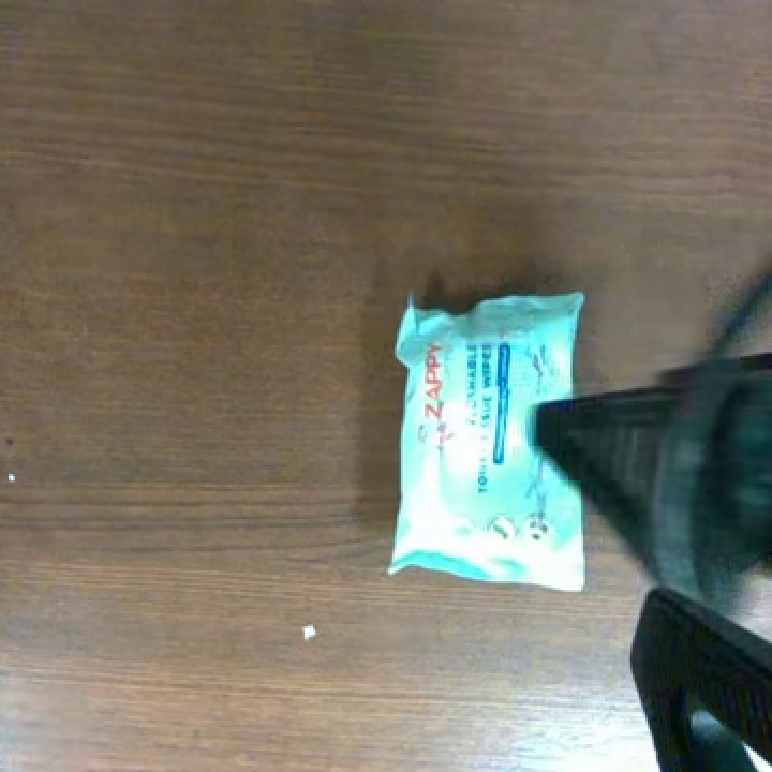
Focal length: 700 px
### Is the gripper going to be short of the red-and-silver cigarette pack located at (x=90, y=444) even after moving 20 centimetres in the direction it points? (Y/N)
I can't answer that: there isn't a red-and-silver cigarette pack in the photo.

